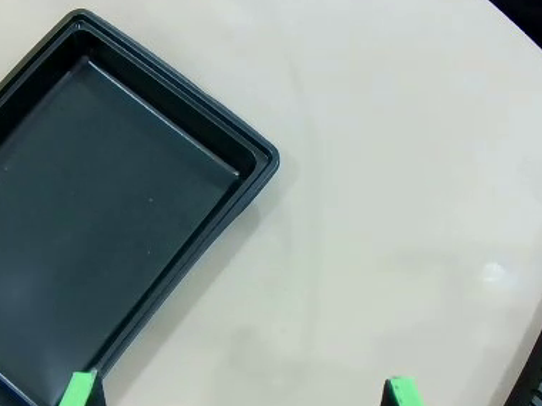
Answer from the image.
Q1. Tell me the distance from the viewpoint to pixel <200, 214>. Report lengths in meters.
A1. 0.27 meters.

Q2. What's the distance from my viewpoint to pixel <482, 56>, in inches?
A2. 14 inches.

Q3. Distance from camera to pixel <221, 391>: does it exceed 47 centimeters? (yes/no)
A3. No.

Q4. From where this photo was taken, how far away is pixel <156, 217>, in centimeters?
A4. 27 centimeters.

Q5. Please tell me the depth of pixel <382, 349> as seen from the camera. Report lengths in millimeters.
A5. 278 millimeters.

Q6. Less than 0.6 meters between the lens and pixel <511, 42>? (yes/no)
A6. Yes.

